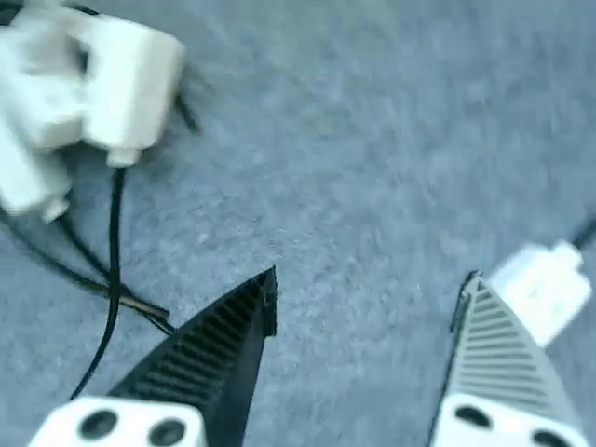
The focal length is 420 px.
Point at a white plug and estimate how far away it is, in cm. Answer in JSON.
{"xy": [135, 60], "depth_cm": 15.8}
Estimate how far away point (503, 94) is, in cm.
17.1
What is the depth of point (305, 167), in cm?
18.8
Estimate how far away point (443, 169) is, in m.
0.18
